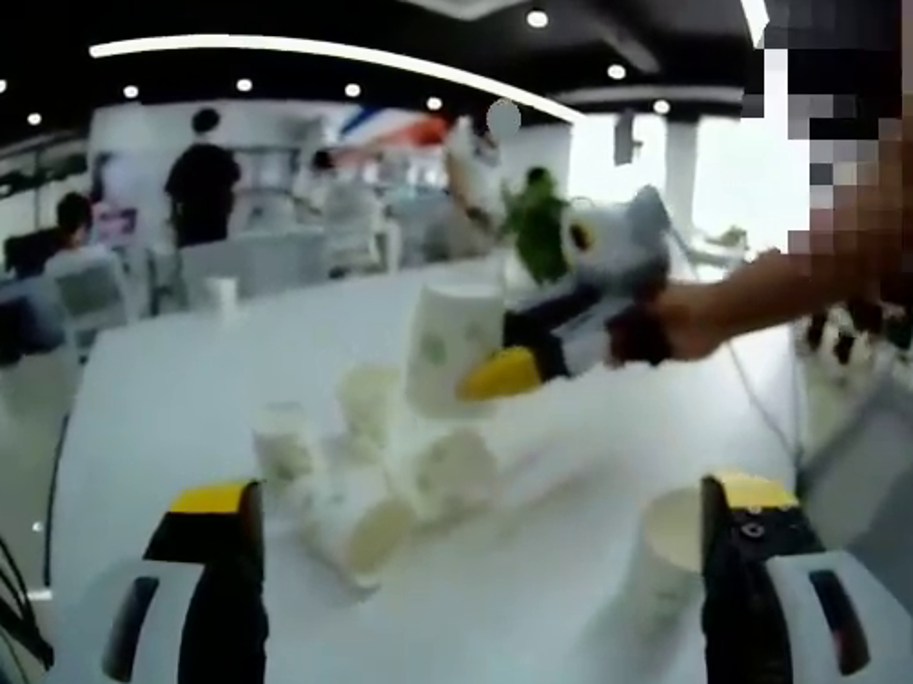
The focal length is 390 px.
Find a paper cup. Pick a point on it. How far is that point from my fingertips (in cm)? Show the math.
Where the fingertips would meet: pixel (464, 468), depth: about 12.4 cm
Paper cup: pixel (458, 322), depth: about 23.6 cm
Forward = object depth - fingertip depth = 23.6 - 12.4 = 11.2 cm
Right of the fingertips: about -0.6 cm
Down from the fingertips: about -4.9 cm
Straight-line distance = sqrt(forward^2 + right^2 + down^2) = sqrt(11.2^2 + (-0.6)^2 + (-4.9)^2) = 12.2 cm
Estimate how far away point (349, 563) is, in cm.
21.0
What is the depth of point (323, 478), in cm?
27.0
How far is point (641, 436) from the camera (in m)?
0.412
